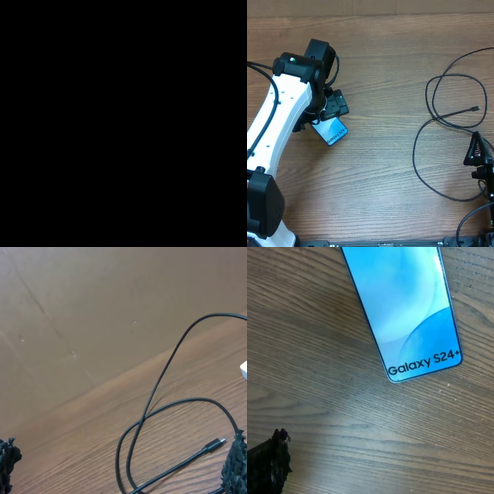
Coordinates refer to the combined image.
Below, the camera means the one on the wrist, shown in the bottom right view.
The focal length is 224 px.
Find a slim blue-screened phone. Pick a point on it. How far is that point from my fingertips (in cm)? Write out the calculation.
Where the fingertips would meet: pixel (394, 449), depth ≈ 9.5 cm
Slim blue-screened phone: pixel (406, 308), depth ≈ 19.5 cm
Ahead = object depth - fingertip depth = 19.5 - 9.5 = 10.0 cm
Right of the fingertips ≈ 1.0 cm
Down from the fingertips ≈ -8.8 cm
Straight-line distance = sqrt(ahead^2 + right^2 + down^2) = sqrt(10.0^2 + 1.0^2 + (-8.8)^2) = 13.4 cm
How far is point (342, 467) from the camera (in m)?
0.283
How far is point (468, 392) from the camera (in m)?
0.237
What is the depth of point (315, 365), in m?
0.228
